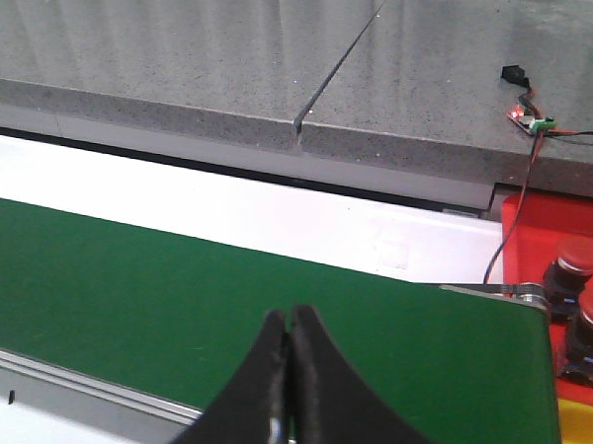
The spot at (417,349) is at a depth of 0.337 m.
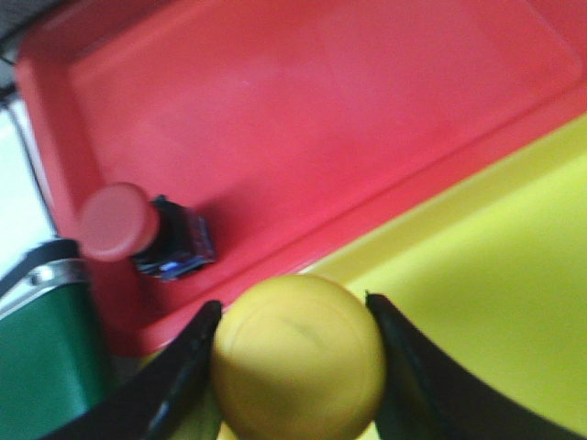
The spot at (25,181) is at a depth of 0.340 m.
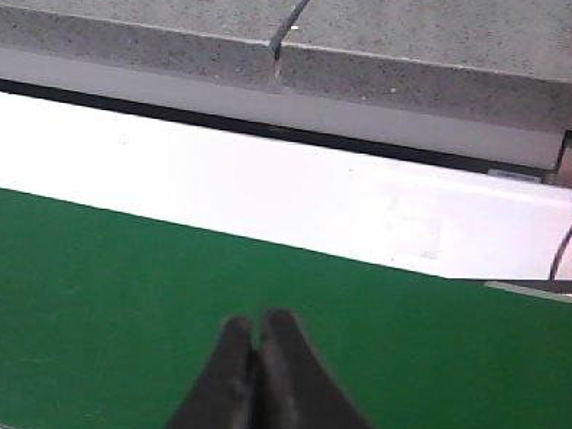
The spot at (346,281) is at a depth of 0.386 m.
